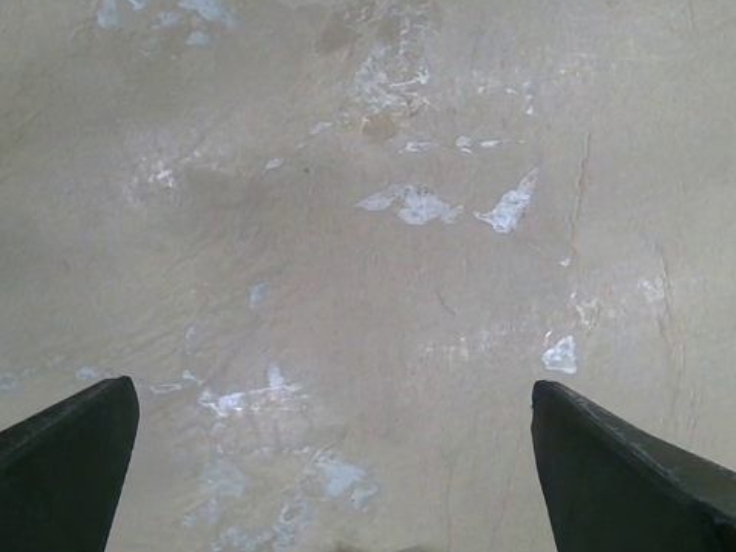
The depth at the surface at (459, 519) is 300mm.
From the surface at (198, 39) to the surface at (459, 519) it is 231mm.
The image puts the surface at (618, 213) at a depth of 279mm.
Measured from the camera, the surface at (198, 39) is 245mm away.
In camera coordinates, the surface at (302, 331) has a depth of 273mm.
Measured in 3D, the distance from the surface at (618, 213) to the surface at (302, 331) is 142mm.
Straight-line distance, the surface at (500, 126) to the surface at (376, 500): 169mm.
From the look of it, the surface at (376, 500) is 293mm from the camera.
